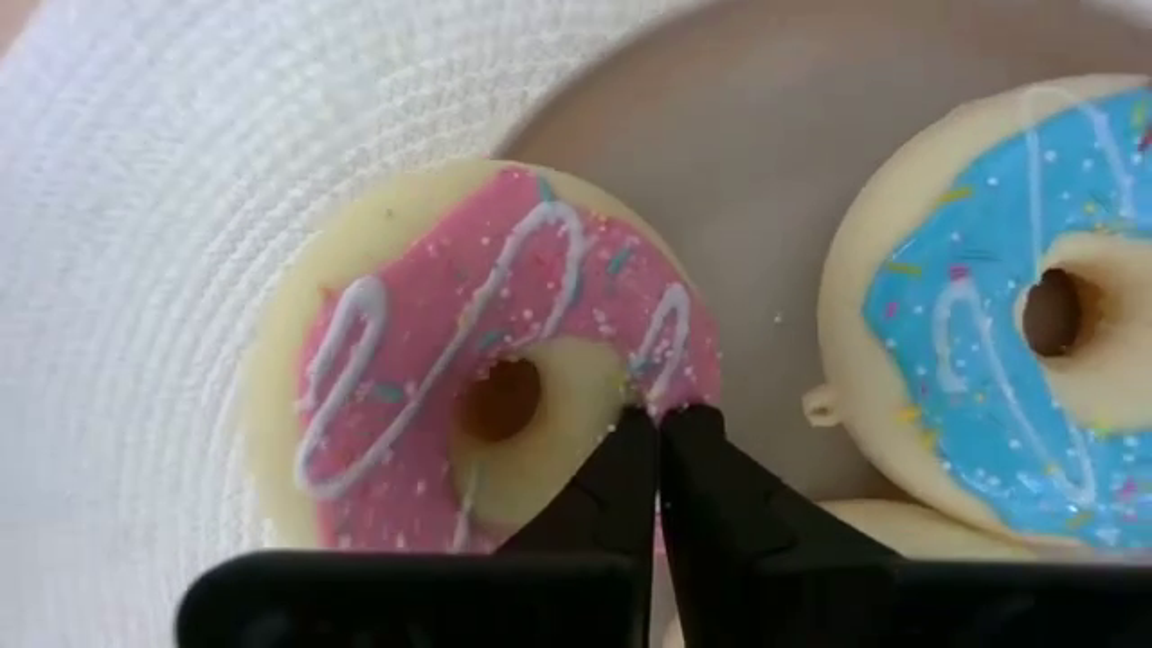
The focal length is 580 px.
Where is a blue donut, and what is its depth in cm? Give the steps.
Location: (1057, 474)
Edges: (1007, 139), (1007, 526)
Size in the image = 526 - 139 = 387 px
Actual size ≈ 6.6 cm
Depth = focal length × actual size / size in the image = 580 × 6.6 / 387 = 9.9 cm
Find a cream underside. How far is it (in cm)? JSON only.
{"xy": [893, 204], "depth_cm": 10.1}
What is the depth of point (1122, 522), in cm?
9.7
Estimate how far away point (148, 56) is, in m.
0.138
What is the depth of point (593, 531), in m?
0.061
